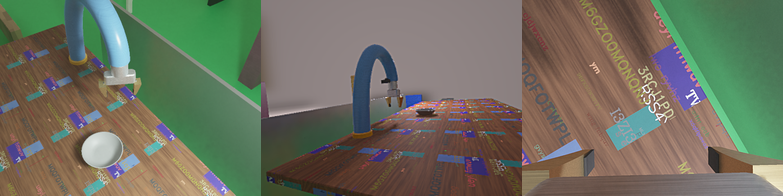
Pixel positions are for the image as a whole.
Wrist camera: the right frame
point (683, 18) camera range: 83.2 cm
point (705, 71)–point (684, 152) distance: 76.8 cm
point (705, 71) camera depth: 94.4 cm
